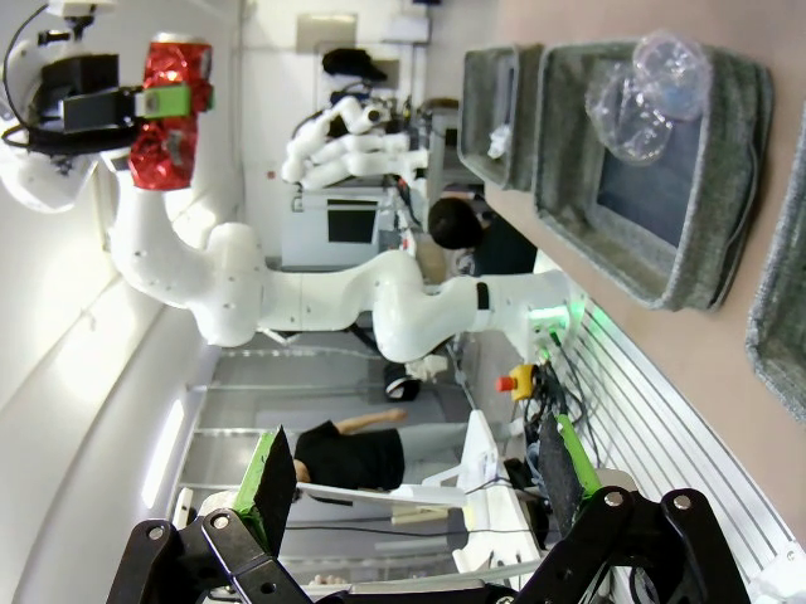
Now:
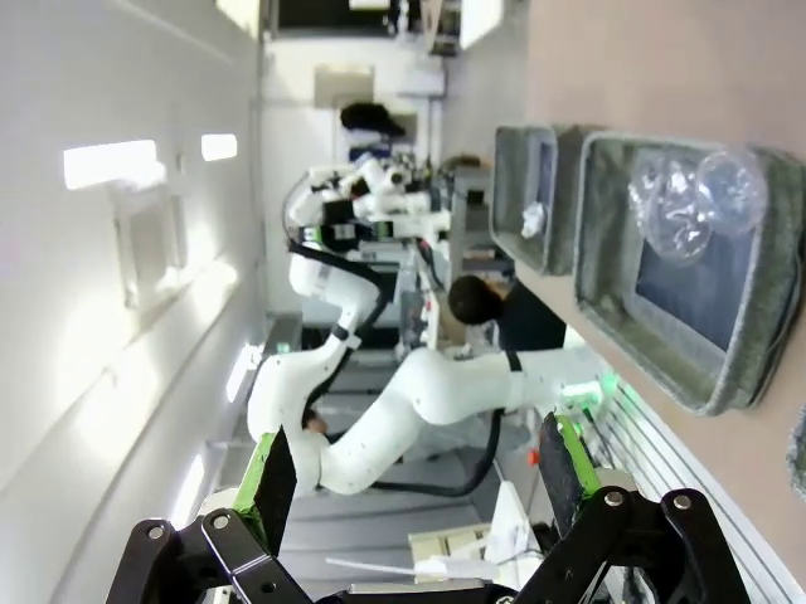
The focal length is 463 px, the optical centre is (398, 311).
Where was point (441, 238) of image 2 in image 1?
[418, 176]
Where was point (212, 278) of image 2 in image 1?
[190, 222]
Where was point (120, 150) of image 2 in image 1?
hidden
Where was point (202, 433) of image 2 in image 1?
[181, 377]
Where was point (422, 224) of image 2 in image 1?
[399, 161]
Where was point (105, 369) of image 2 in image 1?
[83, 312]
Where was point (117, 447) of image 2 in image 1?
[96, 391]
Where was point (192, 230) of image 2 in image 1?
hidden
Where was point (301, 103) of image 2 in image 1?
[283, 50]
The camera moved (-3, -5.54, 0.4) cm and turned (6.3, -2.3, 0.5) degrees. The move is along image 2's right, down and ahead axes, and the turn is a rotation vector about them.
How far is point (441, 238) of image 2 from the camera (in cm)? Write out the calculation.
Match in image 1: (418, 176)
Lens distortion: small
Without the rotation = (418, 176) rotated by (-6.3, 2.3, -0.5) degrees = (435, 229)
Shift in y = 229 - 238 = -9 px, too small to triangulate
Estimated depth ≈ 229.8 cm
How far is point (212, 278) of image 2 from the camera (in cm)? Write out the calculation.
Match in image 1: (190, 222)
Lens distortion: too large to triangulate
Estimated depth ≈ 377.3 cm
